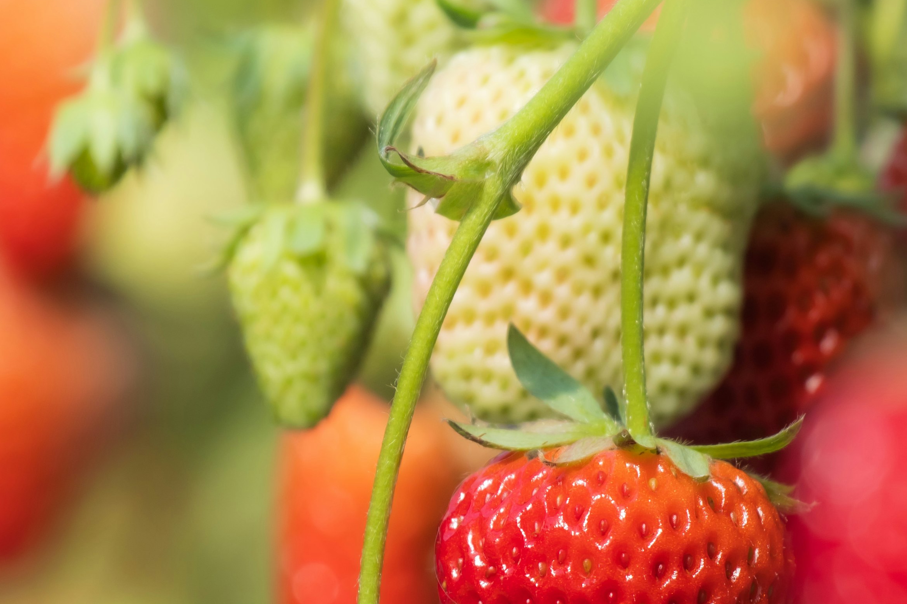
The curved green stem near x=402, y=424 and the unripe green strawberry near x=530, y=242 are 2.0 inches apart.
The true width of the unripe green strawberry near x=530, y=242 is 1.3 inches.
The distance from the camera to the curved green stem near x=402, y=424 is 11.8 inches.
